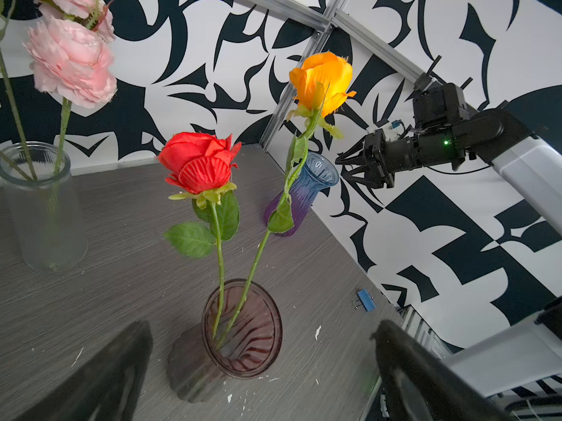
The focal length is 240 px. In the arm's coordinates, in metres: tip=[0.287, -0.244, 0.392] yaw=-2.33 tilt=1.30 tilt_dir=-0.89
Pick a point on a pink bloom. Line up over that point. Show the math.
Pink bloom: at (72, 56)
Spot straight below the gripper: below the image
Gap right in the image: about -0.171 m
Gap up in the image: about 0.211 m
Image right, in the arm's axes = (cos(yaw), sin(yaw)) = (cos(-2.33), sin(-2.33)) = (-0.688, -0.725)
Image up, in the arm's axes = (-sin(yaw), cos(yaw)) = (0.725, -0.688)
Move = gap right * image right + gap up * image up = -0.171 * (-0.688, -0.725) + 0.211 * (0.725, -0.688) = (0.271, -0.021) m
Target = tip + move = (0.287, -0.244) + (0.271, -0.021) = (0.558, -0.265) m
Distance to move = sqrt(0.271^2 + (-0.021)^2) = 0.272 m
Lined up already (within 0.02 m)? 0.272 >= 0.02, so no
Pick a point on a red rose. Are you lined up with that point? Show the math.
Red rose: at (196, 155)
Spot straight below the gripper: below the image
Gap right in the image: about -0.043 m
Gap up in the image: about 0.152 m
Image right, in the arm's axes = (cos(yaw), sin(yaw)) = (cos(-2.33), sin(-2.33)) = (-0.688, -0.725)
Image up, in the arm's axes = (-sin(yaw), cos(yaw)) = (0.725, -0.688)
Move = gap right * image right + gap up * image up = -0.043 * (-0.688, -0.725) + 0.152 * (0.725, -0.688) = (0.140, -0.073) m
Target = tip + move = (0.287, -0.244) + (0.140, -0.073) = (0.427, -0.317) m
Distance to move = sqrt(0.140^2 + (-0.073)^2) = 0.158 m
Lined up (within 0.02 m)? 0.158 >= 0.02, so no
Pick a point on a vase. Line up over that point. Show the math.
Vase: at (56, 198)
Spot straight below the gripper: below the image
Gap right in the image: about -0.200 m
Gap up in the image: about 0.200 m
Image right, in the arm's axes = (cos(yaw), sin(yaw)) = (cos(-2.33), sin(-2.33)) = (-0.688, -0.725)
Image up, in the arm's axes = (-sin(yaw), cos(yaw)) = (0.725, -0.688)
Move = gap right * image right + gap up * image up = -0.200 * (-0.688, -0.725) + 0.200 * (0.725, -0.688) = (0.283, 0.007) m
Target = tip + move = (0.287, -0.244) + (0.283, 0.007) = (0.570, -0.237) m
Distance to move = sqrt(0.283^2 + 0.007^2) = 0.283 m
Lined up already (within 0.02 m)? 0.283 >= 0.02, so no
